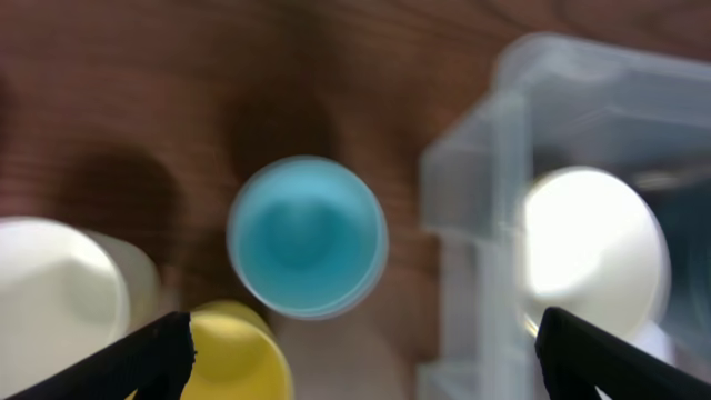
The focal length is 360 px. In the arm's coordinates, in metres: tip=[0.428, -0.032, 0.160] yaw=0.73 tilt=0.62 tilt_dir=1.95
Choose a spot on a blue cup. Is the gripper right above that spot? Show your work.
Blue cup: pixel (307, 231)
Where the gripper would land: (303, 280)
Offset right in the picture: about 0.005 m
Offset up in the picture: about 0.031 m
Picture right, in the arm's axes = (cos(yaw), sin(yaw)) = (cos(0.73), sin(0.73)) = (0.745, 0.667)
Picture up, in the arm's axes = (-sin(yaw), cos(yaw)) = (-0.667, 0.745)
Move = offset right * picture right + offset up * picture up = 0.005 * (0.745, 0.667) + 0.031 * (-0.667, 0.745) = (-0.017, 0.026) m
Target = tip + move = (0.428, -0.032) + (-0.017, 0.026) = (0.411, -0.006) m
Length of the move = sqrt((-0.017)^2 + 0.026^2) = 0.031 m
Lined up (within 0.02 m)? 0.031 >= 0.02, so no
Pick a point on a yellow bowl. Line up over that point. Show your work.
Yellow bowl: pixel (240, 368)
Where the gripper would land: (303, 280)
Offset right in the picture: about -0.038 m
Offset up in the picture: about -0.062 m
Picture right, in the arm's axes = (cos(yaw), sin(yaw)) = (cos(0.73), sin(0.73)) = (0.745, 0.667)
Picture up, in the arm's axes = (-sin(yaw), cos(yaw)) = (-0.667, 0.745)
Move = offset right * picture right + offset up * picture up = -0.038 * (0.745, 0.667) + (-0.062) * (-0.667, 0.745) = (0.013, -0.072) m
Target = tip + move = (0.428, -0.032) + (0.013, -0.072) = (0.441, -0.104) m
Length of the move = sqrt(0.013^2 + (-0.072)^2) = 0.073 m
Lined up before moving (within 0.02 m)? 0.073 >= 0.02, so no
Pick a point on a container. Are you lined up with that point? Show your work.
Container: pixel (593, 105)
Where the gripper would land: (303, 280)
Offset right in the picture: about 0.155 m
Offset up in the picture: about 0.101 m
Picture right, in the arm's axes = (cos(yaw), sin(yaw)) = (cos(0.73), sin(0.73)) = (0.745, 0.667)
Picture up, in the arm's axes = (-sin(yaw), cos(yaw)) = (-0.667, 0.745)
Move = offset right * picture right + offset up * picture up = 0.155 * (0.745, 0.667) + 0.101 * (-0.667, 0.745) = (0.048, 0.179) m
Target = tip + move = (0.428, -0.032) + (0.048, 0.179) = (0.476, 0.147) m
Length of the move = sqrt(0.048^2 + 0.179^2) = 0.185 m
Lined up (within 0.02 m)? 0.185 >= 0.02, so no
